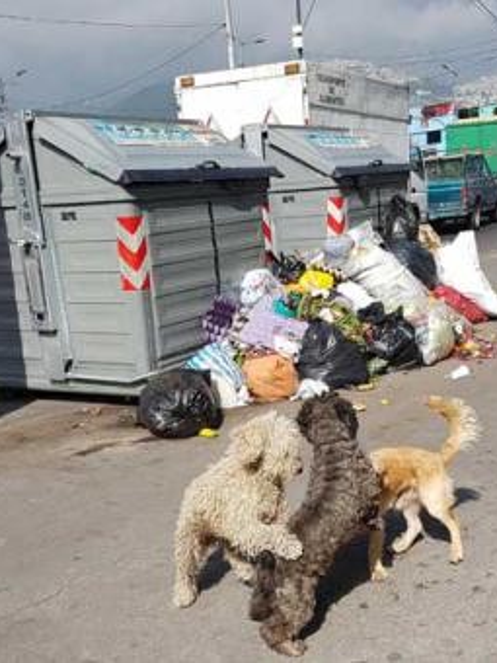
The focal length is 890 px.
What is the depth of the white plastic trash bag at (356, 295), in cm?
857.0
